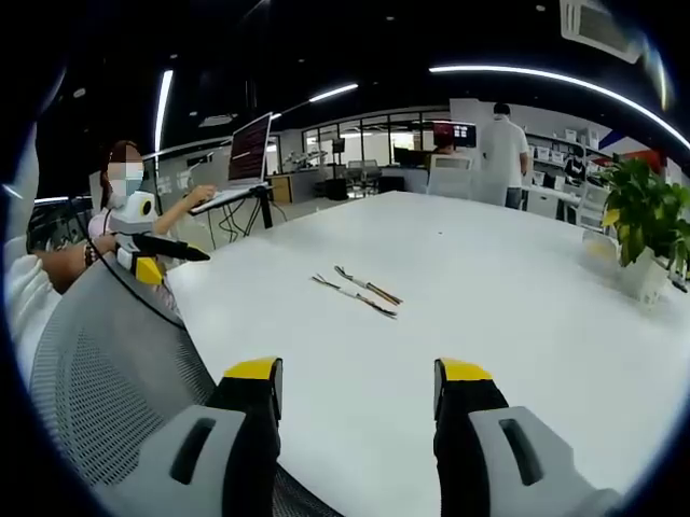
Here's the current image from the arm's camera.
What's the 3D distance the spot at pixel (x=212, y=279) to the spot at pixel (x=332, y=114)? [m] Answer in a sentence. The distance from the spot at pixel (x=212, y=279) to the spot at pixel (x=332, y=114) is 6.404m.
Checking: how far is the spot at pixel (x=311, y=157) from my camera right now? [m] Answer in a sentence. Along the camera's viewing axis, the spot at pixel (x=311, y=157) is 5.223m out.
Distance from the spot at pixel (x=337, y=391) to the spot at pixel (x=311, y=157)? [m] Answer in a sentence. Measured in 3D, the distance from the spot at pixel (x=311, y=157) to the spot at pixel (x=337, y=391) is 5.815m.
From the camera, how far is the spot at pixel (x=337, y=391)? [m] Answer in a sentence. By my estimate, the spot at pixel (x=337, y=391) is 0.200m from the camera.
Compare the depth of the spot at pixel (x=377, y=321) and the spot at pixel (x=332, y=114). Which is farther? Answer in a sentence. As for the spot at pixel (x=377, y=321) and the spot at pixel (x=332, y=114), the farther away is the spot at pixel (x=332, y=114).
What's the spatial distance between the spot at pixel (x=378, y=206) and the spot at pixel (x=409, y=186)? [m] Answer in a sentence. Measured point to point, the spot at pixel (x=378, y=206) and the spot at pixel (x=409, y=186) are 3.703m apart.
